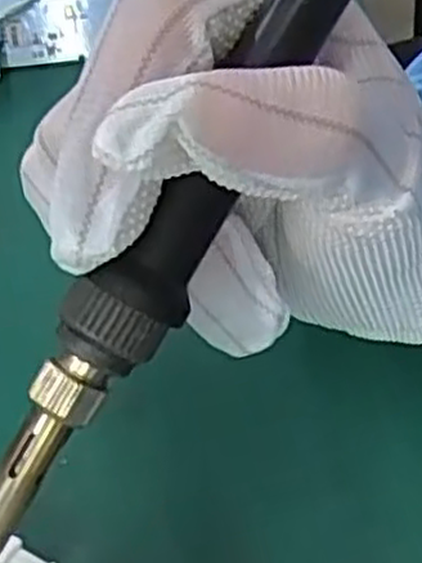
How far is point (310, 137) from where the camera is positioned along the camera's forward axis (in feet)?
0.479

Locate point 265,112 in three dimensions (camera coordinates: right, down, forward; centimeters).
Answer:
(0.9, -2.8, 14.4)

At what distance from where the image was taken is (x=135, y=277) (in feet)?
0.510

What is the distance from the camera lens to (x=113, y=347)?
157mm

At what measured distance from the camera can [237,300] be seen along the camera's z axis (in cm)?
18.4

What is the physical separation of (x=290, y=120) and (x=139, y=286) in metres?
0.039

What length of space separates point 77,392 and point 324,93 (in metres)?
0.069

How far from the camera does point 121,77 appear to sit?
14.9cm

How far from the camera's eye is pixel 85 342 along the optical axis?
0.518 feet

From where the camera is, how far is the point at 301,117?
145 millimetres

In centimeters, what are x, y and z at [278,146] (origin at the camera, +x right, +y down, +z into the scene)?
(1.1, -2.3, 14.6)

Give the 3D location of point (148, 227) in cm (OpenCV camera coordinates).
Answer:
(-1.1, -1.0, 15.5)

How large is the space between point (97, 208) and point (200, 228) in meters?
0.021

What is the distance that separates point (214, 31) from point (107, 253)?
44mm

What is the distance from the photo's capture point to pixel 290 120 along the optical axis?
0.145 m

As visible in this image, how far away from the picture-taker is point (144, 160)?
0.461ft
